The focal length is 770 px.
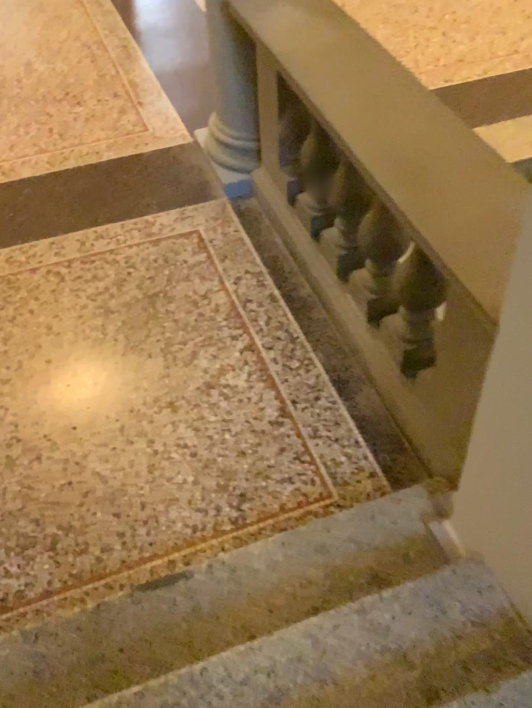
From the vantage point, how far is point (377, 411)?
2659 mm

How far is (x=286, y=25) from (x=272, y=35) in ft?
0.44

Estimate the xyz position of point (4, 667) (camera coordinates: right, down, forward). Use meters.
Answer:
(-0.66, 0.79, 1.96)

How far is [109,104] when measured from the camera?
14.4 feet

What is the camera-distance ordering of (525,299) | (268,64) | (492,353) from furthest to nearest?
(268,64), (492,353), (525,299)

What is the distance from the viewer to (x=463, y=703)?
1.55 m

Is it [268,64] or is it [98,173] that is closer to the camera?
[268,64]

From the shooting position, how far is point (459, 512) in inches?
77.4

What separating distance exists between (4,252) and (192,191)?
0.90 m

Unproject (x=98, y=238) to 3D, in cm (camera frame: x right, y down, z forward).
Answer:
(-75, -52, 348)

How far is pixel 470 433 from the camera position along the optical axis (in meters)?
1.79

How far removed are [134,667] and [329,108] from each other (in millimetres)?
1690

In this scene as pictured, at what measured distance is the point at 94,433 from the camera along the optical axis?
2.68m

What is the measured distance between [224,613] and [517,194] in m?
1.35

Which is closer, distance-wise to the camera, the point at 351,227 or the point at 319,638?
the point at 319,638

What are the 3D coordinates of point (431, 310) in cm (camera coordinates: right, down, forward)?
(52, -14, 243)

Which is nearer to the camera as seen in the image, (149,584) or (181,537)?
(149,584)

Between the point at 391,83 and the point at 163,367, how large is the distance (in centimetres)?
128

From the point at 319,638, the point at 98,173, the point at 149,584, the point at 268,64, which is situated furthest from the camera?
the point at 98,173

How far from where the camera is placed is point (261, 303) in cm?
311

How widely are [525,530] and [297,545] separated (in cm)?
71

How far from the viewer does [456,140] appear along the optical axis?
2.23 metres

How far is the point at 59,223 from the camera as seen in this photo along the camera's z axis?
11.7 ft
